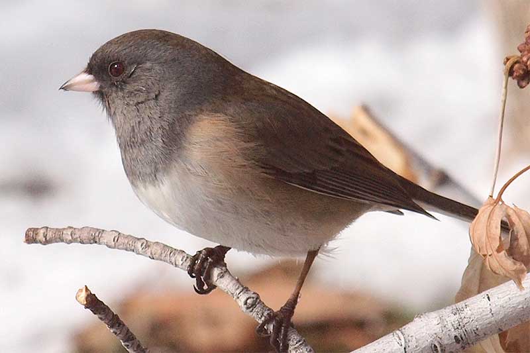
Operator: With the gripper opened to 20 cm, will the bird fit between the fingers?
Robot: yes
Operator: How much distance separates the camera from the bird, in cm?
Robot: 33.7 cm
